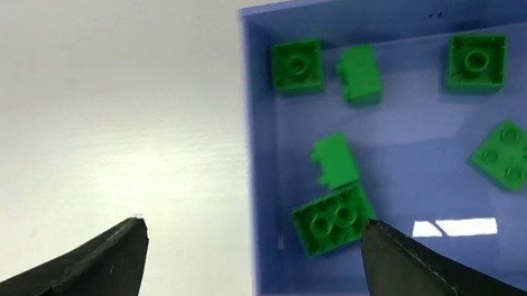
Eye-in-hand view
- On a centred gripper, which side is a bumper pad against the green brick at (510, 154) least needed, right or left?
A. right B. left
- B. left
- Is it false that the green brick at (510, 154) sits right of the photo's centre?
A. yes B. no
- B. no
